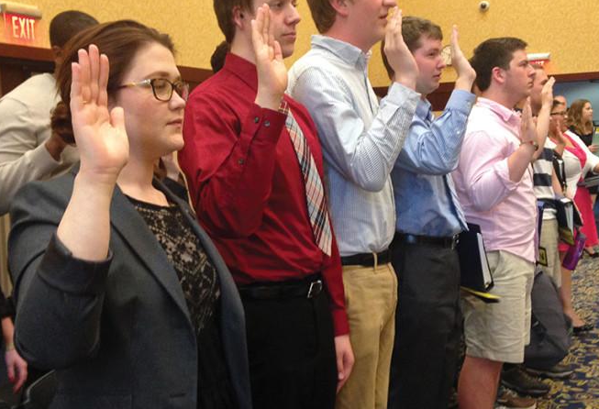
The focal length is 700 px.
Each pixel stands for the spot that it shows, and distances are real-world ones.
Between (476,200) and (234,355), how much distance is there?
153 cm

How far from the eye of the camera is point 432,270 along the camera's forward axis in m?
2.26

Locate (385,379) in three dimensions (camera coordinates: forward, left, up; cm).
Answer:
(209, -26, -52)

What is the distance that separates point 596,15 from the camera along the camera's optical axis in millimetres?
9317

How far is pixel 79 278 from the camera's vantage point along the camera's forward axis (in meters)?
0.95

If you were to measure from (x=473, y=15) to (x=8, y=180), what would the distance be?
8760 mm

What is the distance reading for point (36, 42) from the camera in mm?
4906

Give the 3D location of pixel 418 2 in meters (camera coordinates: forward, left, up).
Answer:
(10.13, -1.72, 2.91)

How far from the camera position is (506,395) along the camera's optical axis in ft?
11.6

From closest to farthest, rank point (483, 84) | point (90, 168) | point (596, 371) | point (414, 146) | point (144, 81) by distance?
point (90, 168)
point (144, 81)
point (414, 146)
point (483, 84)
point (596, 371)

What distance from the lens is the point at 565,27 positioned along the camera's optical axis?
945 cm

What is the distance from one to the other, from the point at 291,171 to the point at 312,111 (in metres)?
0.31

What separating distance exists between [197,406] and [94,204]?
17.9 inches

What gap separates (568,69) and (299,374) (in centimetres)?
893

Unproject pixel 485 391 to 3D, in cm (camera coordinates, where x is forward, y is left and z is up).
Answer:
(270, -72, -72)

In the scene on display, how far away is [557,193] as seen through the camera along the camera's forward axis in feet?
13.1

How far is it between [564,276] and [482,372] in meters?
2.14

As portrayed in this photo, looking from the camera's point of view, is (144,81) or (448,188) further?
(448,188)

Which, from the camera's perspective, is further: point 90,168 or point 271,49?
point 271,49

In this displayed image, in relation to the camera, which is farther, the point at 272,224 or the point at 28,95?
the point at 28,95

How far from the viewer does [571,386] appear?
376cm

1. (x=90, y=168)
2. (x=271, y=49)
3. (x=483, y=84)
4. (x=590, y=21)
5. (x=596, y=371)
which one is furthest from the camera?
(x=590, y=21)

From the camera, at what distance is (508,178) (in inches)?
100
